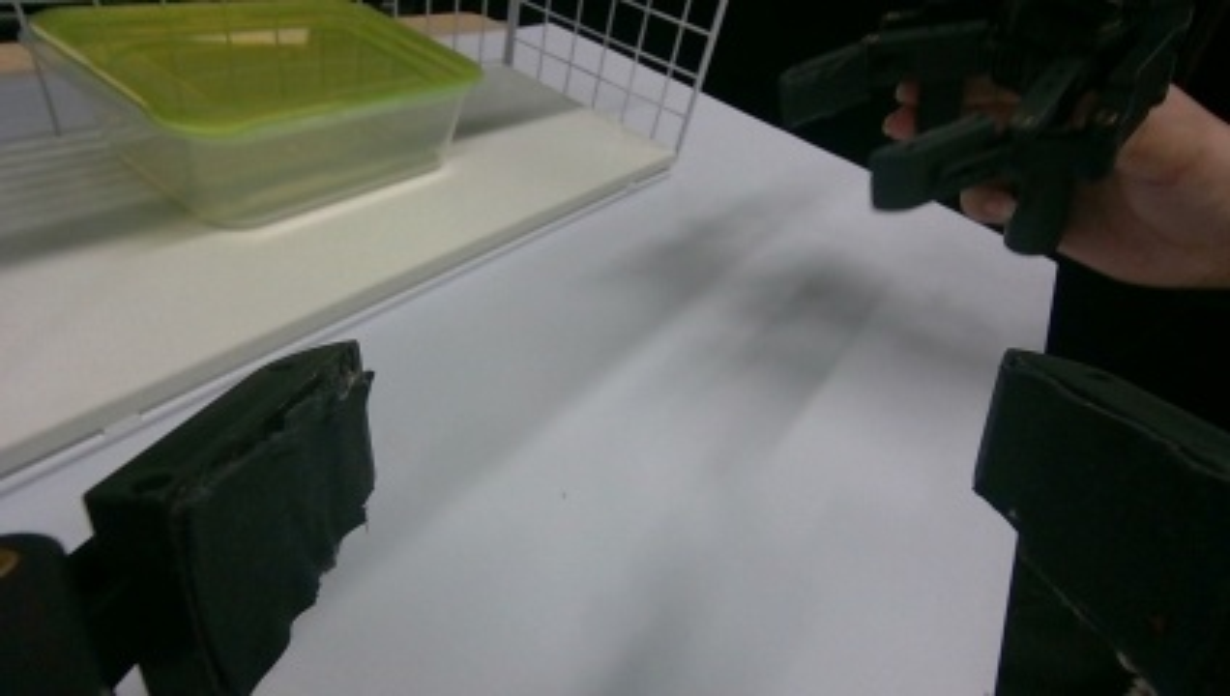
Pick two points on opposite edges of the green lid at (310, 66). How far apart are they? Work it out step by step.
Physical size ~ 14.7 cm
Endpoints: (89, 72), (472, 63)
Size in pixels = sqrt((472 - 89)**2 + (72 - 63)**2) = 383 px
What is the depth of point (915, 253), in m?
0.426
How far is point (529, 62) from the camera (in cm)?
51.1
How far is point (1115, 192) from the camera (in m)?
0.268
